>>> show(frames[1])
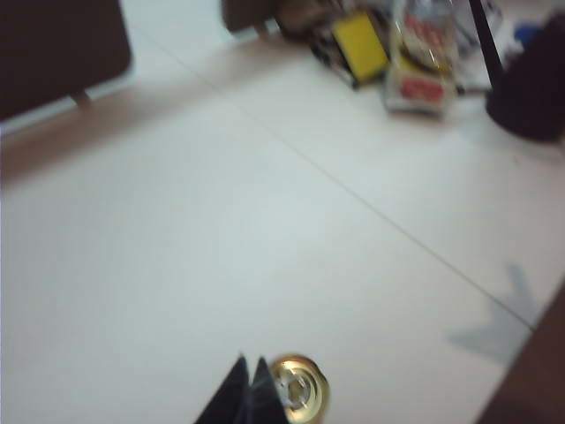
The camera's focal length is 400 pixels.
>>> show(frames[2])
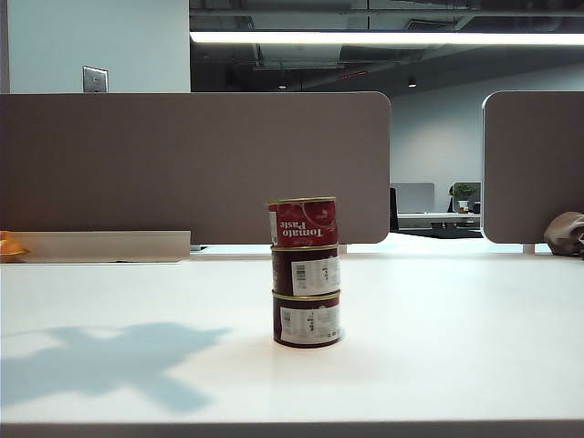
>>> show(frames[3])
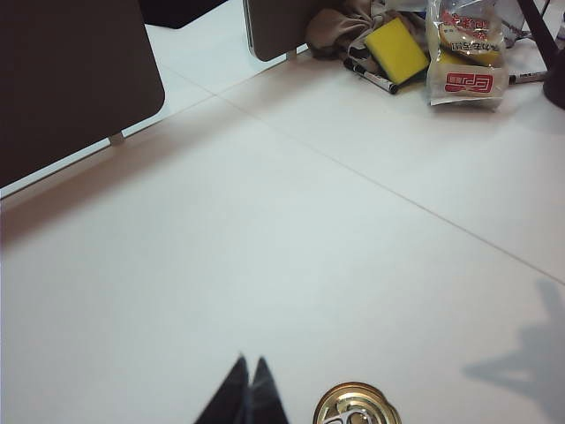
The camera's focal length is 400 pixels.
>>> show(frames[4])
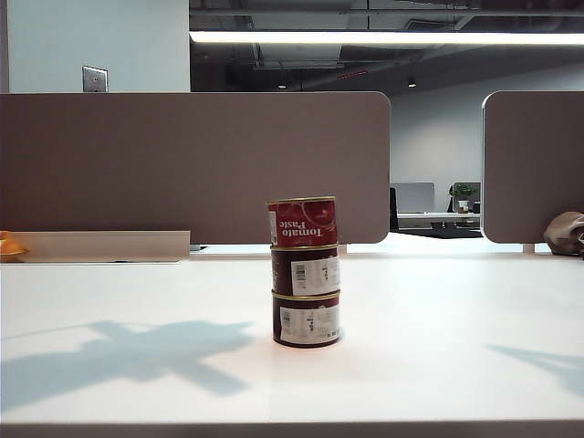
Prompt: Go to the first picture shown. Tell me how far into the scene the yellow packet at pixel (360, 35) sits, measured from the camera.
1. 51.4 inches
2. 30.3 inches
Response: 2. 30.3 inches

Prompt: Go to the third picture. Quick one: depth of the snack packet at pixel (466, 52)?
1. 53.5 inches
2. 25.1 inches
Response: 2. 25.1 inches

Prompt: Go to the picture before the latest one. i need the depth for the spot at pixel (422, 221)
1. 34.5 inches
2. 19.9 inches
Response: 2. 19.9 inches

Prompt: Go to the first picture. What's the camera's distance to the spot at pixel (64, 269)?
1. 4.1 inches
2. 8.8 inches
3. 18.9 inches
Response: 3. 18.9 inches

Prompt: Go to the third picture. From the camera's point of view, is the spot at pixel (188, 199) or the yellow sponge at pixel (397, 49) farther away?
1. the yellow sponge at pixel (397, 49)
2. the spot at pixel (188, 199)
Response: 1. the yellow sponge at pixel (397, 49)

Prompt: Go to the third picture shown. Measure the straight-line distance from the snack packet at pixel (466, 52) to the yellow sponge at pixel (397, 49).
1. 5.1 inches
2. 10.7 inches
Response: 1. 5.1 inches

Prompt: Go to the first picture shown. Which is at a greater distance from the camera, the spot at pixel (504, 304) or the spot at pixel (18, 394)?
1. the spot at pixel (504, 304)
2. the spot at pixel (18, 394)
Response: 1. the spot at pixel (504, 304)

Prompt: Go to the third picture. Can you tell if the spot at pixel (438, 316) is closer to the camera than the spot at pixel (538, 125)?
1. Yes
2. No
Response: 1. Yes

